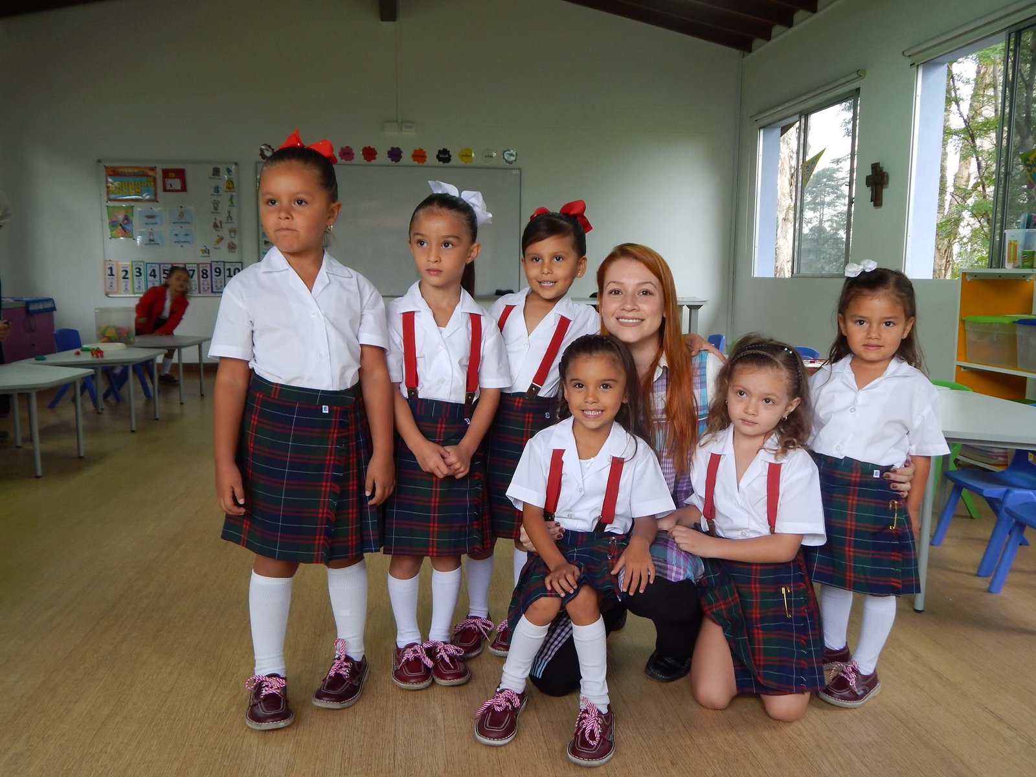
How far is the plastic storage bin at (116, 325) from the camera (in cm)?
542.2
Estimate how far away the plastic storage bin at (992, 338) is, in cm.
370.3
